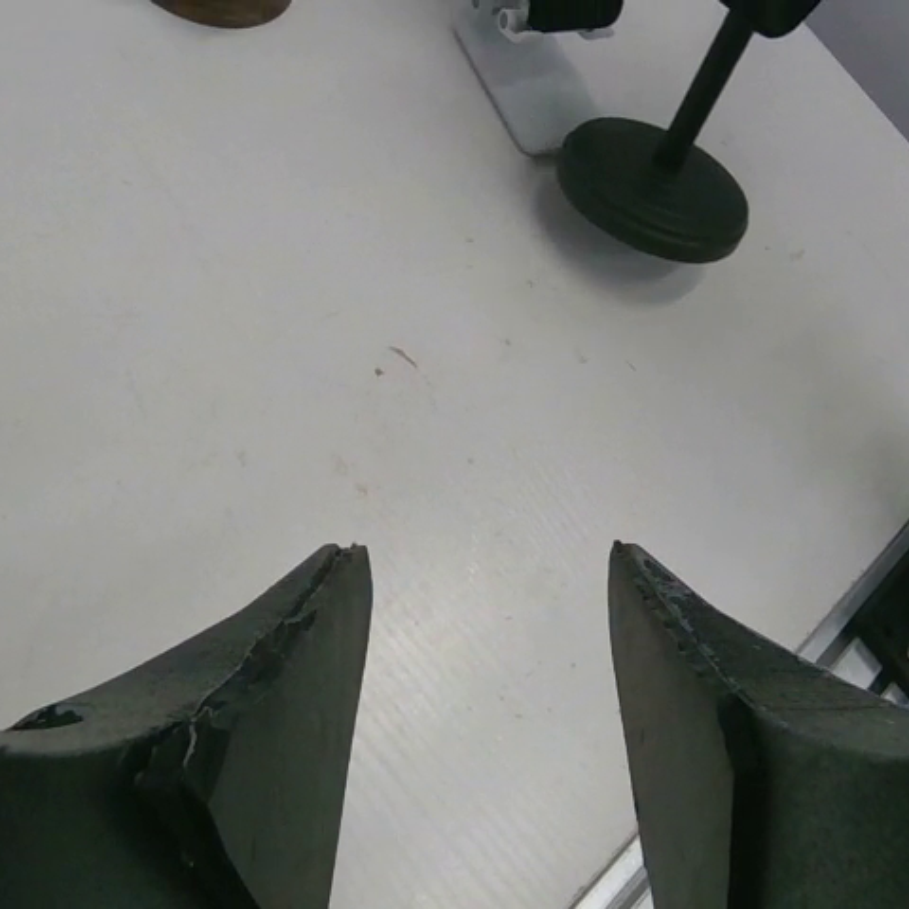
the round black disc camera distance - 438 mm
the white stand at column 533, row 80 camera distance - 495 mm
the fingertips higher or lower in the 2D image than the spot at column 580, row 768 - higher
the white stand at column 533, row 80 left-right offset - right by 22 mm
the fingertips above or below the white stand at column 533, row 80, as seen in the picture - below
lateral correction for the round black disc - right
